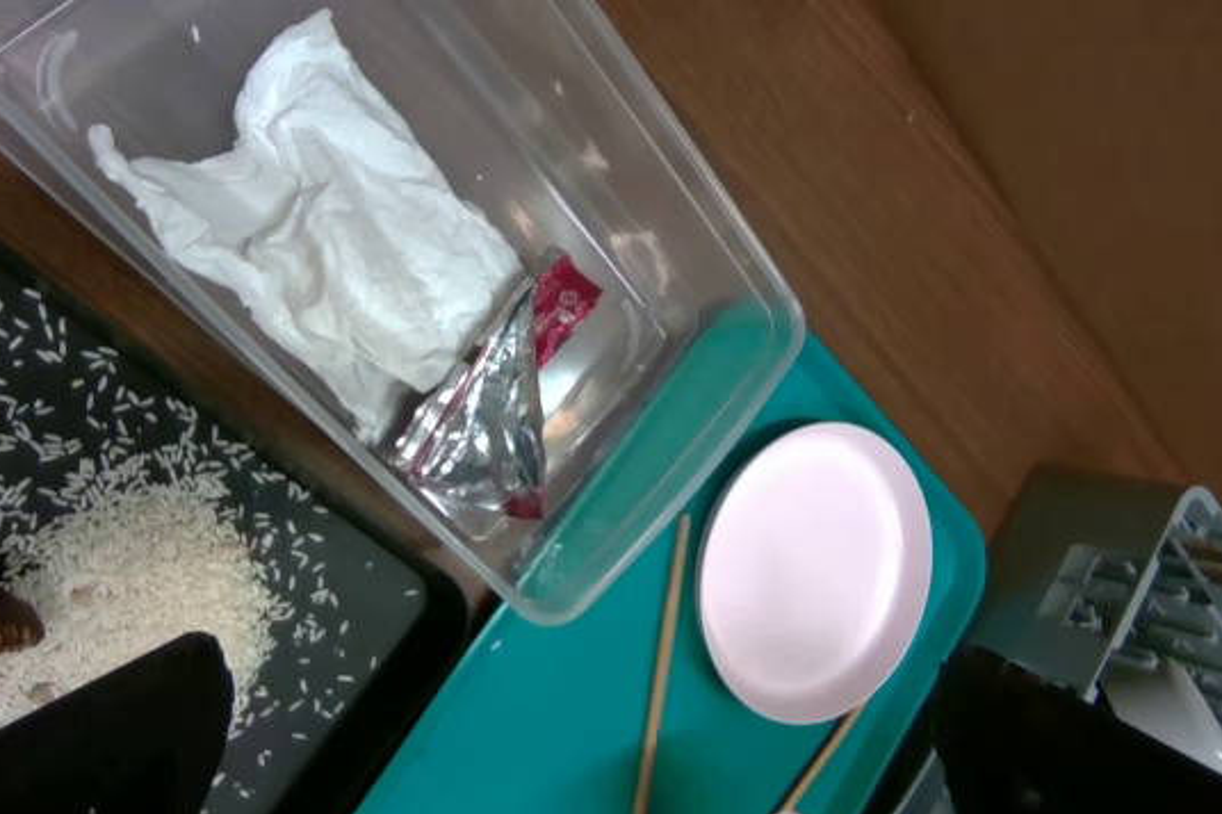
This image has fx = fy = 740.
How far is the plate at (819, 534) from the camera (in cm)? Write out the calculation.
True size ~ 18.7 cm
Edge pixels: (790, 720), (839, 426)
Size in pixels = sqrt((839 - 790)**2 + (720 - 426)**2) = 298 px
Depth = focal length * true size / size in pixels = 740 * 18.7 / 298 = 46.4 cm
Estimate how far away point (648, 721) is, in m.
0.427
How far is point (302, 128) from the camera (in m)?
0.315
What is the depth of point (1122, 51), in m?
0.418
